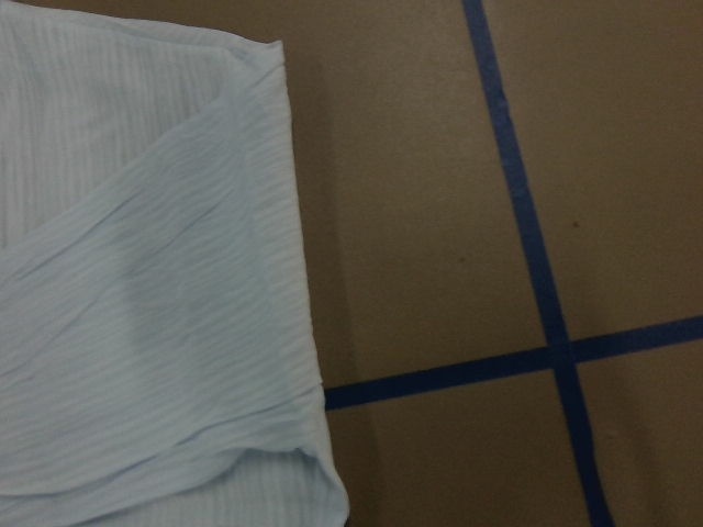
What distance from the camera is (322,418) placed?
8.37 inches

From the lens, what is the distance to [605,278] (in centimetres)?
22.3

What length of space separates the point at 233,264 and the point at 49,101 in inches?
5.18

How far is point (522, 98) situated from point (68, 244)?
22.3 centimetres

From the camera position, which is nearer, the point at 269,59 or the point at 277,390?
the point at 277,390

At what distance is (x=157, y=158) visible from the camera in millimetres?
239

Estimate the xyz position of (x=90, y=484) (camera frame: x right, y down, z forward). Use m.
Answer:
(-0.109, 0.093, 0.211)

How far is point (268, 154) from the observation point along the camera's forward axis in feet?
0.78

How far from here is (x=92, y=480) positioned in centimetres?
21.1

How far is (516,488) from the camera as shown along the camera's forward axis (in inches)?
8.25

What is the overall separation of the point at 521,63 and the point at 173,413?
22.5cm

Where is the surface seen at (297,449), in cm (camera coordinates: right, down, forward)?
(-2.3, 7.8, 21.0)

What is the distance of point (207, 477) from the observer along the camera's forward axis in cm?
21.0

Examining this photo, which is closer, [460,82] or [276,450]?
[276,450]

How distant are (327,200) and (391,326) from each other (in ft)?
0.22

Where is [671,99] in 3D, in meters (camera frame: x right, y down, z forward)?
(0.148, -0.076, 0.235)

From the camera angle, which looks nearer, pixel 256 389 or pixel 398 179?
pixel 256 389

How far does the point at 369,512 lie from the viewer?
21.2 centimetres

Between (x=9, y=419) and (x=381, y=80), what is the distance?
9.00 inches

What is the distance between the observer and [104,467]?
211mm

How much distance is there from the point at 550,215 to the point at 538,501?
0.12 m
